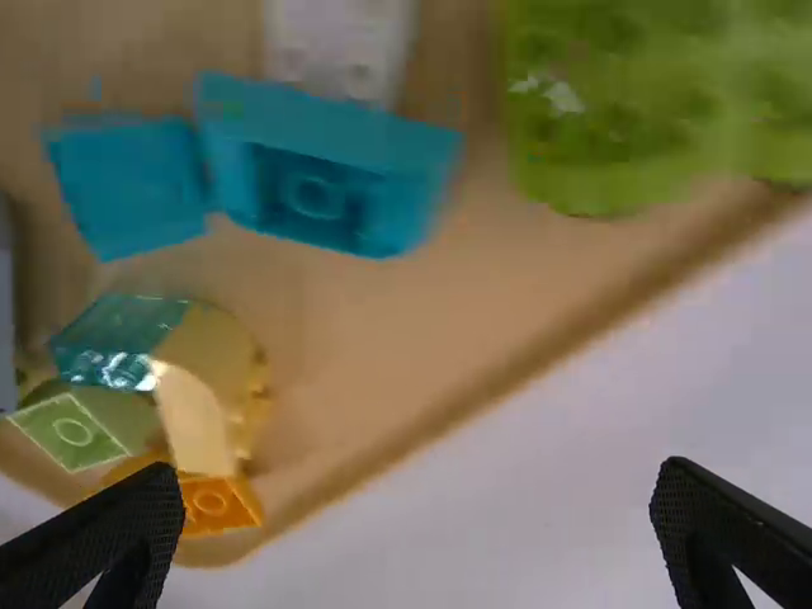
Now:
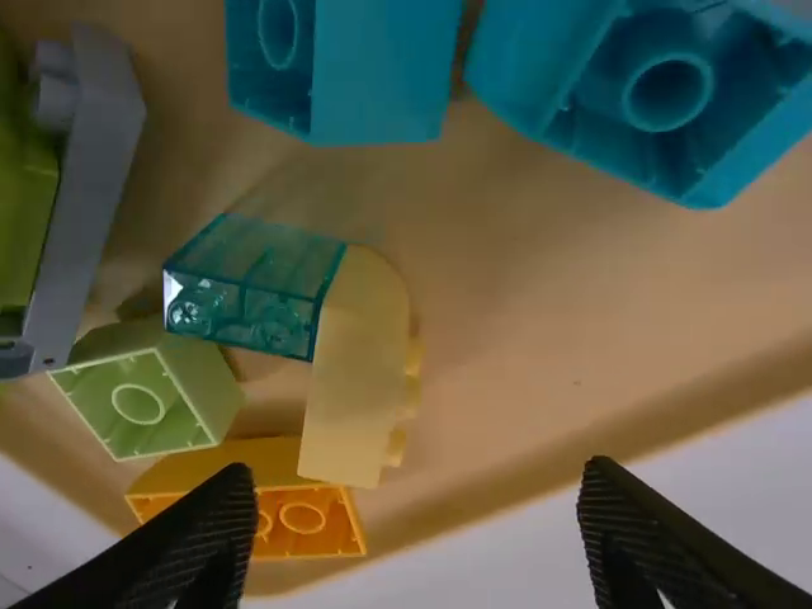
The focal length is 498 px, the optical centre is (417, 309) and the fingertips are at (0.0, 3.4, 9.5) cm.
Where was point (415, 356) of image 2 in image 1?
[254, 377]
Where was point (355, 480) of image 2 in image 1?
[219, 470]
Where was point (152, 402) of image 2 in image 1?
[82, 430]
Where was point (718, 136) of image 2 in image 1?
[364, 219]
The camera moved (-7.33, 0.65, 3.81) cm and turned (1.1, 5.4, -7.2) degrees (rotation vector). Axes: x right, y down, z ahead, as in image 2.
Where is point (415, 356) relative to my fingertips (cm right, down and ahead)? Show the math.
Same point in image 1: (254, 377)
Lens distortion: small
Corrected for the turn = (254, 377) rotated by (-1.1, -5.4, 7.2) degrees = (192, 365)
Disparity in x = 192 − 415 = -223 px
Pixels from centre = 192 − 417 = -225 px
Depth = (focal length × move right − pixels from centre × move ahead) / disparity = (498 × (-7.33) − (-225) × 3.81) / (-223) = (-3650.34 − (-857.25)) / (-223) = -2793.09 / (-223) = 12.5 cm
Right of the camera = (x − centre x) × depth / focal length = (415 − 417) × 12.5 / 498 = -0.1 cm
Down from the camera = (y − centre y) × depth / focal length = (356 − 309) × 12.5 / 498 = 1.2 cm
From the fingertips = (right, down, depth) − fingertips = (-0.1, 1.2, 12.5) − (0.0, 3.4, 9.5) = (-0.1, -2.2, 3.0) cm
Between the fingers? no
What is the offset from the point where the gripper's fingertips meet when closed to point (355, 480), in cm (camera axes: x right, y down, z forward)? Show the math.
Same point in image 1: (219, 470)
Lens distortion: small
Corrected for the turn = (219, 470) rotated by (-1.1, -5.4, 7.2) degrees = (140, 458)
Disparity in x = 140 − 355 = -215 px
Pixels from centre = 140 − 417 = -277 px
Depth = (focal length × move right − pixels from centre × move ahead) / disparity = (498 × (-7.33) − (-277) × 3.81) / (-215) = (-3650.34 − (-1055.37)) / (-215) = -2594.97 / (-215) = 12.1 cm
Right of the camera = (x − centre x) × depth / focal length = (355 − 417) × 12.1 / 498 = -1.5 cm
Down from the camera = (y − centre y) × depth / focal length = (480 − 309) × 12.1 / 498 = 4.2 cm
From the fingertips = (right, down, depth) − fingertips = (-1.5, 4.2, 12.1) − (0.0, 3.4, 9.5) = (-1.5, 0.8, 2.6) cm
Between the fingers? no
